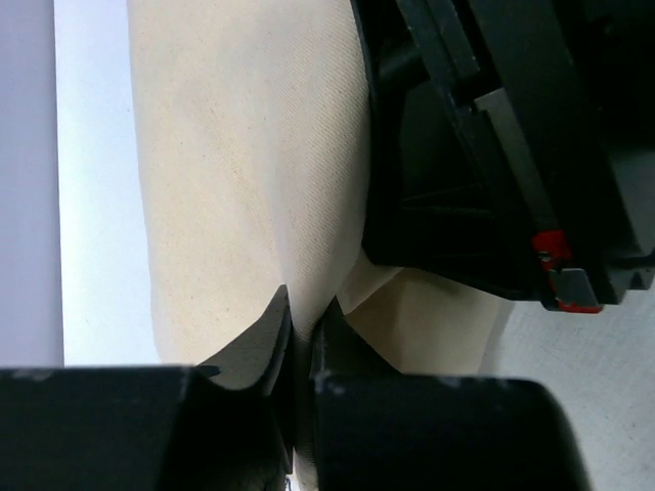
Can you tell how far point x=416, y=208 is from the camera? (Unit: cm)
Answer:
12.9 cm
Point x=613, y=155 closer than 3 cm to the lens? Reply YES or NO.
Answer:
NO
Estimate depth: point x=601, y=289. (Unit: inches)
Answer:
3.0 in
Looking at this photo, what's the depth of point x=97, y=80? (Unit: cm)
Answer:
33.1 cm
